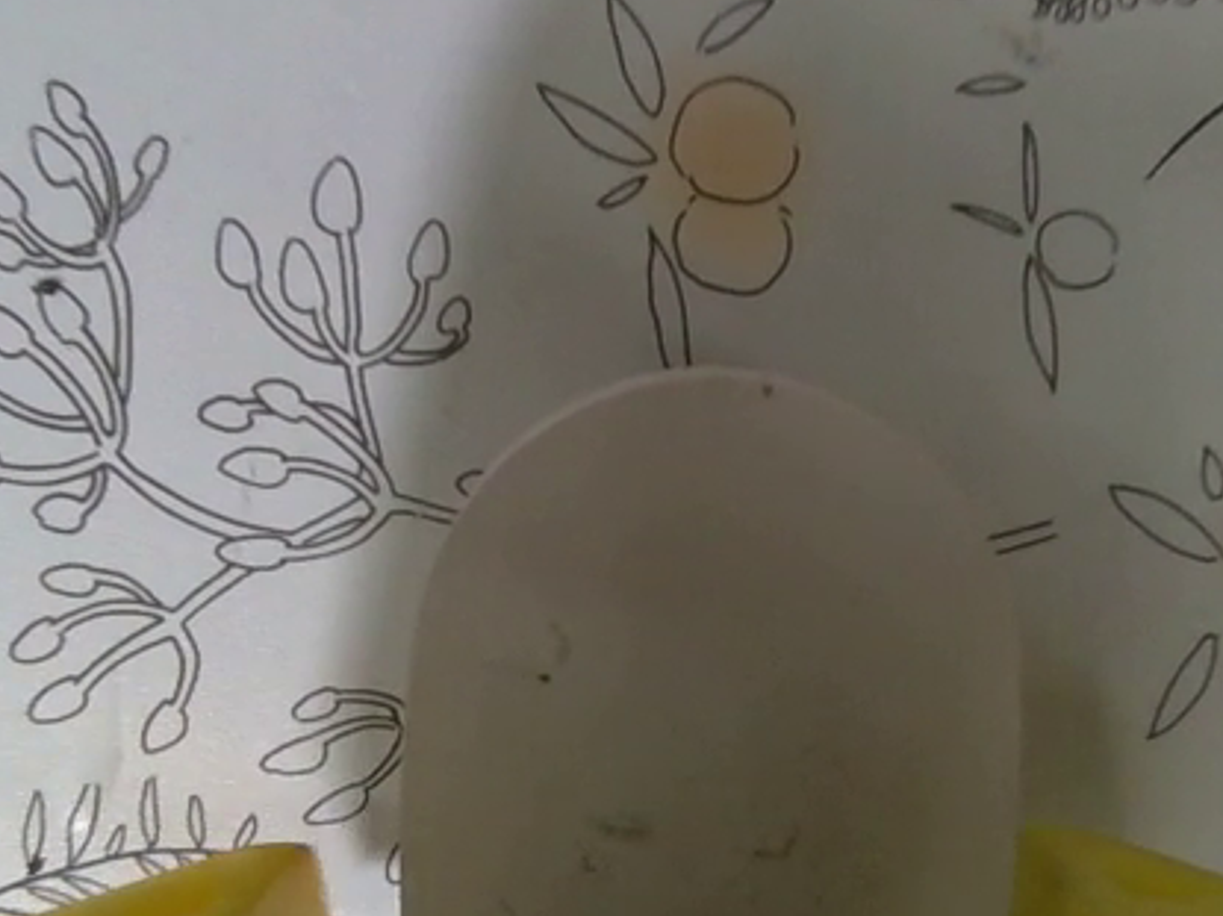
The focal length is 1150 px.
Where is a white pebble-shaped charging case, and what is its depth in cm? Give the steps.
Position in the image: (714, 767)
Opposite edges: (402, 773), (1018, 773)
Apparent size = 1018 - 402 = 616 px
Actual size ≈ 3.9 cm
Distance from the camera = focal length * actual size / apparent size = 1150 * 3.9 / 616 = 7.3 cm
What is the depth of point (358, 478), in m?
0.097
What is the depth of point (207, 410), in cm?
9.6
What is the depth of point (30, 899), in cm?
10.0
